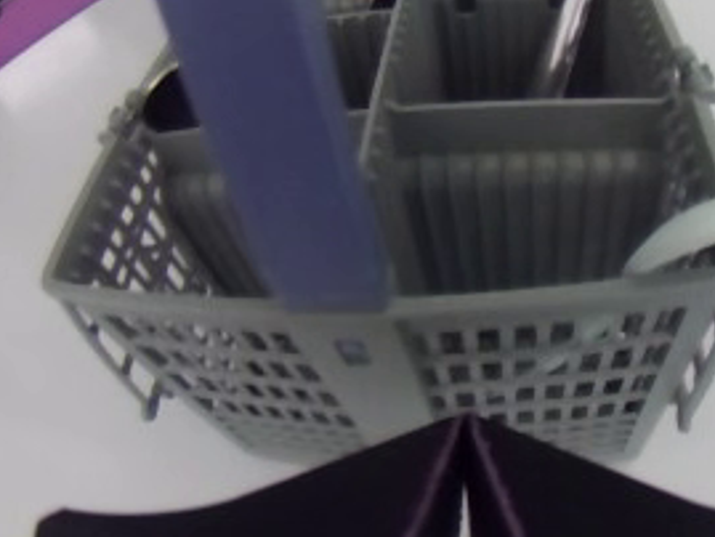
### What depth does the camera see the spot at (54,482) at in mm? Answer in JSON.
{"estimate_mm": 232}

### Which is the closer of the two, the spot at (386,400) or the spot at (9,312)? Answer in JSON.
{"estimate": "spot at (386,400)"}

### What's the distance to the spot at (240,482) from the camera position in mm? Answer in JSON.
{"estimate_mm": 214}

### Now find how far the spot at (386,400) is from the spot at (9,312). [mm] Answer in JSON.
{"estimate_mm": 256}

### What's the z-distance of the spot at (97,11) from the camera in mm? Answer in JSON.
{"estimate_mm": 528}

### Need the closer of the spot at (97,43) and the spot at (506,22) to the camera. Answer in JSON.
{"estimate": "spot at (506,22)"}

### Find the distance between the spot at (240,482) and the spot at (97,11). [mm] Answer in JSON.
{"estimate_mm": 507}

